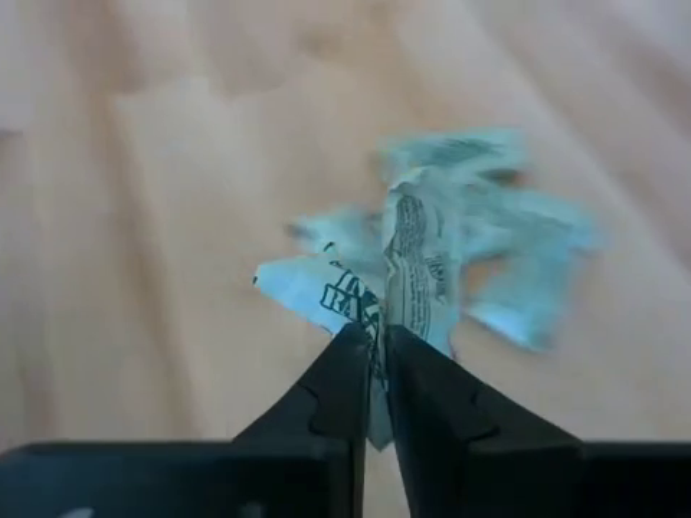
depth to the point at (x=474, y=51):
21.8 centimetres
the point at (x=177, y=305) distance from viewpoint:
15.6 centimetres
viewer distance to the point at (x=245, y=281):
16.1 centimetres
